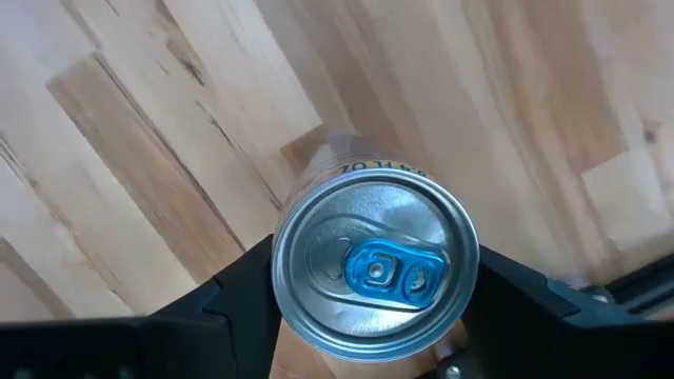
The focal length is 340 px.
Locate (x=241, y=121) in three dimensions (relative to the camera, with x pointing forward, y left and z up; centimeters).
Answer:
(21.2, 6.4, 4.2)

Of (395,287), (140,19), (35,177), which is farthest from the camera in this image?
(35,177)

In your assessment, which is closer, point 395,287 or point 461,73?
point 395,287

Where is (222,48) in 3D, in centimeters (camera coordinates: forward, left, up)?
(20.1, 7.2, 8.3)

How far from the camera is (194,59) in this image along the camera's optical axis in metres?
0.202

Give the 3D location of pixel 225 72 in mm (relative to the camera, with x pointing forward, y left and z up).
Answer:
(204, 71, 71)

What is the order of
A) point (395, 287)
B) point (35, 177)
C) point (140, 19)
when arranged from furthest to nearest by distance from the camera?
point (35, 177)
point (140, 19)
point (395, 287)

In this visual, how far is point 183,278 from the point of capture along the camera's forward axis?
0.241 metres

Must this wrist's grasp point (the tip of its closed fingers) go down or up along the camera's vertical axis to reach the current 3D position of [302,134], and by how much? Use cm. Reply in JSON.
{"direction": "up", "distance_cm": 5.3}

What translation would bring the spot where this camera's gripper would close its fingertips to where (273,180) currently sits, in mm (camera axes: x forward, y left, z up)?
(113, 57, 24)

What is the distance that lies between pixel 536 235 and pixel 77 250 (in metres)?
0.317

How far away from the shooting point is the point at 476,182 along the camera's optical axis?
8.91 inches

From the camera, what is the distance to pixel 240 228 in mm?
233

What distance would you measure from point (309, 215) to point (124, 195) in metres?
0.196

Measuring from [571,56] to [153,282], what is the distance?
313 millimetres

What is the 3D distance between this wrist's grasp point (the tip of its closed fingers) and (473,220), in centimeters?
14.6

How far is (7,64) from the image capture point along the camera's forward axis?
200 mm

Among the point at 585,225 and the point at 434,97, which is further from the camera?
the point at 585,225

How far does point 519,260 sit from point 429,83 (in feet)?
0.460

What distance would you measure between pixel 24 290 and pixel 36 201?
67 millimetres

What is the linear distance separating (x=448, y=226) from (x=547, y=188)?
0.180 m

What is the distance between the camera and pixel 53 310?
241 mm

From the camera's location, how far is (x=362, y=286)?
0.279 ft

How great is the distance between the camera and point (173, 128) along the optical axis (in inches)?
8.43

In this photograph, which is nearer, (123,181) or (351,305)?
(351,305)

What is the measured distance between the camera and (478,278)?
89 millimetres

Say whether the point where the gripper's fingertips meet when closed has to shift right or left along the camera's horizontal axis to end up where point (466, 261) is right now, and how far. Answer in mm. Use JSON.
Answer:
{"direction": "right", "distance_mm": 21}
